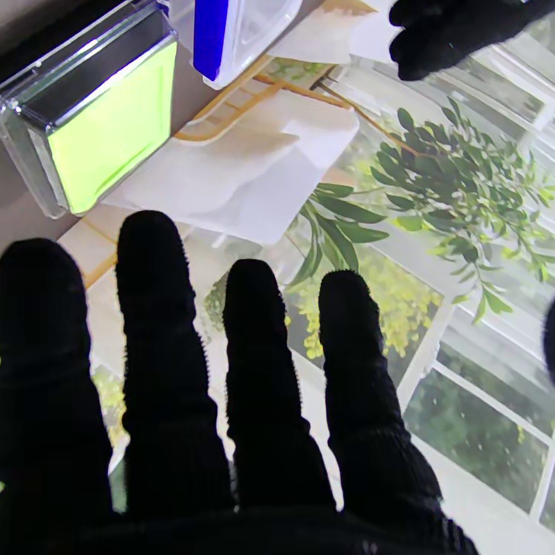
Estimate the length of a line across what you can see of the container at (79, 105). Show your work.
Actual size ~ 14.5 cm
Opposite edges: (10, 155), (176, 49)
Apparent size = sqrt((176 - 10)**2 + (155 - 49)**2) = 197 px
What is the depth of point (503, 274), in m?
0.588
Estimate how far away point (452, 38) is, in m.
0.221
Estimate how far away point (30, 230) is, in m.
0.444
